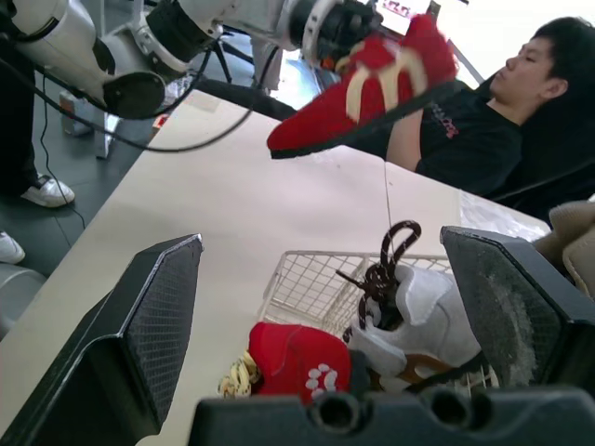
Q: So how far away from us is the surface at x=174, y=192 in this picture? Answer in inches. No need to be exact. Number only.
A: 19
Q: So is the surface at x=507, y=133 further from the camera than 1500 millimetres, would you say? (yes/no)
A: No
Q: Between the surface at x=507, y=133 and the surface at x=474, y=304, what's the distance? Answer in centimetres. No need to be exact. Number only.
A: 96
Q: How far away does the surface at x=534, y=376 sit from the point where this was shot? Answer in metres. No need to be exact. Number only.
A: 0.06
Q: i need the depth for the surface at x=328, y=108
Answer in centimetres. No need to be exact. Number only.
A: 28
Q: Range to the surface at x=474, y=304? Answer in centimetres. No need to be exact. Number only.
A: 9
